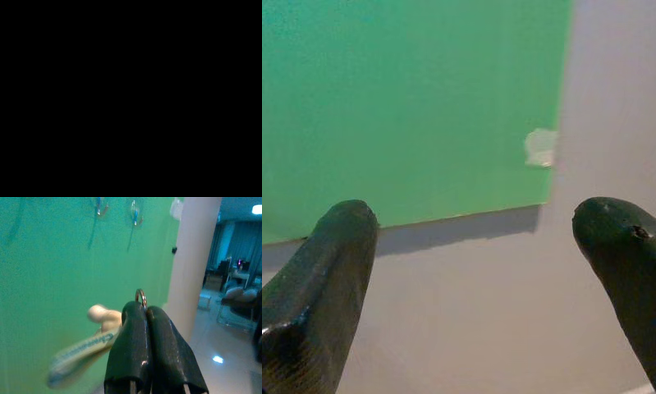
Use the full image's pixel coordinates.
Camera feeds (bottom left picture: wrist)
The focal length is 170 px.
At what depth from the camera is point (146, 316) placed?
8.2cm

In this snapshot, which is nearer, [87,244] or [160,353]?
[160,353]

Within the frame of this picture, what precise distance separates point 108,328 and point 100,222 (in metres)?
0.190

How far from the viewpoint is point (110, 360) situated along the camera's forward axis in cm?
6.2

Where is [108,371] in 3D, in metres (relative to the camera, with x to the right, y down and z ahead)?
(-0.008, 0.027, 0.060)

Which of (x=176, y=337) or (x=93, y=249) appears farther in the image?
(x=93, y=249)

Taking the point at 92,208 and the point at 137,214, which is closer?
the point at 92,208

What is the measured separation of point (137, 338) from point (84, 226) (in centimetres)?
20.1

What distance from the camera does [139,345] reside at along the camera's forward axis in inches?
2.39

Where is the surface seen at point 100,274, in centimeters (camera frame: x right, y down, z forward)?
(-4.9, -3.3, 26.5)

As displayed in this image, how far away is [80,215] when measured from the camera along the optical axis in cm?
21.3

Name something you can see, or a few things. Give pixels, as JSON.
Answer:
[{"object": "pale tag", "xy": [84, 347]}, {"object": "key ring", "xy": [141, 296]}]

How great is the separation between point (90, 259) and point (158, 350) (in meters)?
0.206

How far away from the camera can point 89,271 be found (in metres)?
0.246

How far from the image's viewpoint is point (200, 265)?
0.899 metres

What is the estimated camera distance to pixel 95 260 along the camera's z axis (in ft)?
0.818

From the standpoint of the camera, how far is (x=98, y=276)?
0.264 m
